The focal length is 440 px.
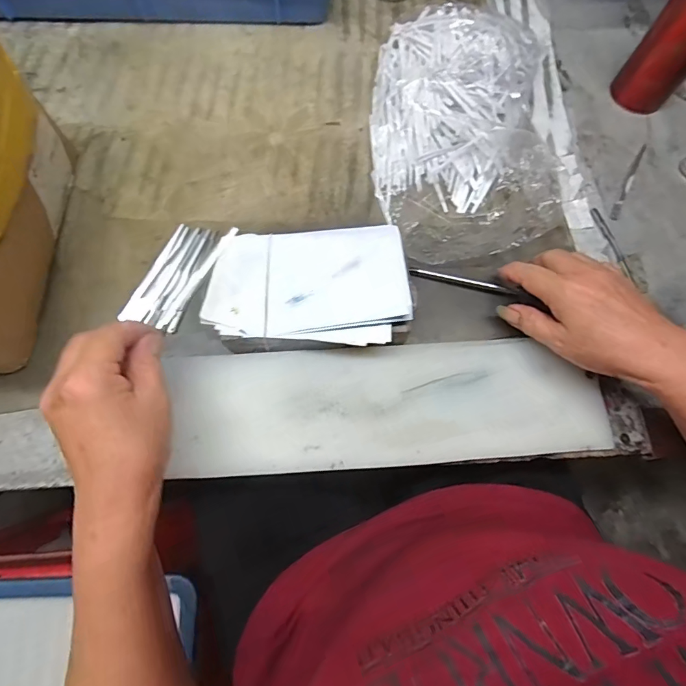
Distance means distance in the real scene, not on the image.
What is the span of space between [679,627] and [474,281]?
257 millimetres

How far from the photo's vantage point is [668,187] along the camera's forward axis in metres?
0.429

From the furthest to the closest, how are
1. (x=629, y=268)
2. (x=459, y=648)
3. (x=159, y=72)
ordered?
(x=159, y=72)
(x=629, y=268)
(x=459, y=648)

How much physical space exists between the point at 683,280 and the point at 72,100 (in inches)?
24.82

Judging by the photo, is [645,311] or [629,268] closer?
[645,311]

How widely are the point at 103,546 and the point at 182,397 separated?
135mm

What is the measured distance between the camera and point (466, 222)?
15.99 inches

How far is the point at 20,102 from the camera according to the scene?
0.987 feet

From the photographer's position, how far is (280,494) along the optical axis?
1.691 feet

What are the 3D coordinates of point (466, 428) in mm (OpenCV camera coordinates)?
(97, 65, 352)

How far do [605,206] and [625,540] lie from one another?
0.809 metres

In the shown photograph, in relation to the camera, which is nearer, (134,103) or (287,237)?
(287,237)

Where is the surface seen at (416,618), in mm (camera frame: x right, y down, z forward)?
(42, 155, 265)

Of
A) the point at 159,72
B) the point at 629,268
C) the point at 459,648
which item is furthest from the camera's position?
the point at 159,72

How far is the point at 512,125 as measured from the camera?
0.425 m

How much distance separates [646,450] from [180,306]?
397mm

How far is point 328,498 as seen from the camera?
527 mm

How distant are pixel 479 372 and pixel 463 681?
204mm

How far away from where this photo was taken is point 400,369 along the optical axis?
0.358 meters

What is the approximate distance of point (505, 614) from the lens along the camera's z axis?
9.26 inches

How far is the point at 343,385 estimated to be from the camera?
1.163 ft

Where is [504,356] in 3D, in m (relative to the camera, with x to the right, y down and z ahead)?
(0.133, 0.010, 0.365)

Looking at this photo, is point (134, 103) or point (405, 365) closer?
point (405, 365)
